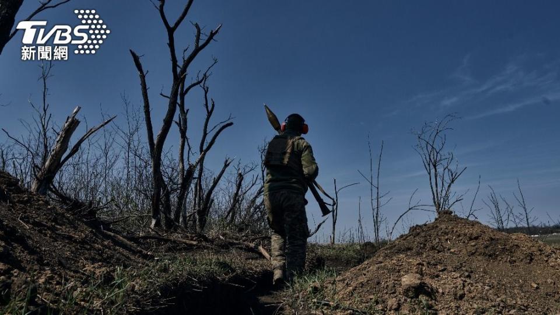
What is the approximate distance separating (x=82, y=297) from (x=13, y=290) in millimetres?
441

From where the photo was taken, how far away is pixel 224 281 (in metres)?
4.61

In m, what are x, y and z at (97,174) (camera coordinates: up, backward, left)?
(-0.49, -11.53, 5.35)

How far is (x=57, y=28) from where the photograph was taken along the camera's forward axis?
7805 millimetres

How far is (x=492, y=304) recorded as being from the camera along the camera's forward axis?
322cm

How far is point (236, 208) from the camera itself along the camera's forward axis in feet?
36.2

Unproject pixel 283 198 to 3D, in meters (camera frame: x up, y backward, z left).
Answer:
(-0.53, -5.18, -0.05)

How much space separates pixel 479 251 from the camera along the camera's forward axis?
4.52m

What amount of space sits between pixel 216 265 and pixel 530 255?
3616mm

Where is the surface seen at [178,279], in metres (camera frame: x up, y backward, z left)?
(-1.24, -4.01, 1.03)

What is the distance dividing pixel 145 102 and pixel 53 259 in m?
4.79

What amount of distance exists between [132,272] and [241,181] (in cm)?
739

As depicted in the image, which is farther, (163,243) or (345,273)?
(163,243)

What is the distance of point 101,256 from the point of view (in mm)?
4145

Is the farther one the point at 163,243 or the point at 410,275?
the point at 163,243

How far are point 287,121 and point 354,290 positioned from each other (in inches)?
111

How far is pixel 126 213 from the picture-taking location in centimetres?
880

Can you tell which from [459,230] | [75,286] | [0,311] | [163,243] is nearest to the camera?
[0,311]

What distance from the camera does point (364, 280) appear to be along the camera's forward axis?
3.70 meters

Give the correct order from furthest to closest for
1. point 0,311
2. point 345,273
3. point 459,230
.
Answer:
point 459,230, point 345,273, point 0,311

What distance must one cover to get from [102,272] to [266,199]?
244 cm

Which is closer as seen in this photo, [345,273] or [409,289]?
[409,289]

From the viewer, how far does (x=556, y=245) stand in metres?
5.15
